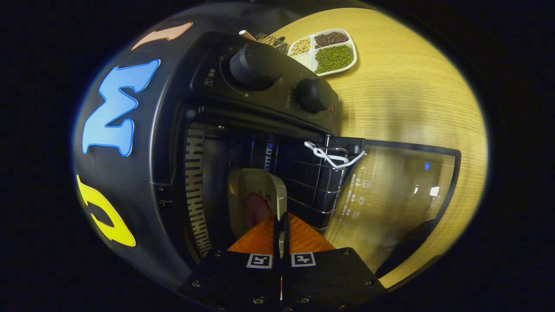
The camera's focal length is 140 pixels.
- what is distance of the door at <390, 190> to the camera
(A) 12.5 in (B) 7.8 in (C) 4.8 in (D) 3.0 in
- C
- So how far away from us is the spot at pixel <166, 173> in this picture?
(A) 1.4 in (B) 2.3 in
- B
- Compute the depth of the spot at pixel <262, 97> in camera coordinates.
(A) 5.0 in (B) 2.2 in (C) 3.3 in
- C
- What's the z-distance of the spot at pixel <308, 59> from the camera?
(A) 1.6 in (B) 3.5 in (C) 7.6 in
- C
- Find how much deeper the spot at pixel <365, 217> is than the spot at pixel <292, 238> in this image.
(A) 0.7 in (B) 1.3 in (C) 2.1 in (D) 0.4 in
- C
